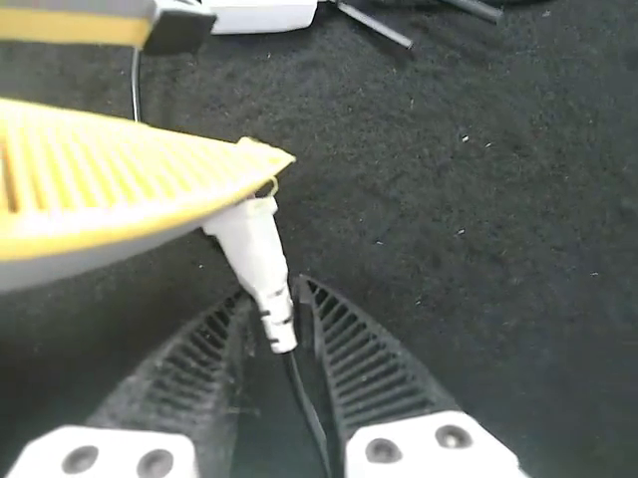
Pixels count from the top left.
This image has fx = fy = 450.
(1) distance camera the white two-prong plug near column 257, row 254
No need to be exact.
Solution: 4 in
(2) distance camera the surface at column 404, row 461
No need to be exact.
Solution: 3 in
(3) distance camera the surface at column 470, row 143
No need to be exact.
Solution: 8 in
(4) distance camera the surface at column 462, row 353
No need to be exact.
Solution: 7 in
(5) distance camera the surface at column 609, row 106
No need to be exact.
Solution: 9 in
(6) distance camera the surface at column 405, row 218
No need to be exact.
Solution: 8 in
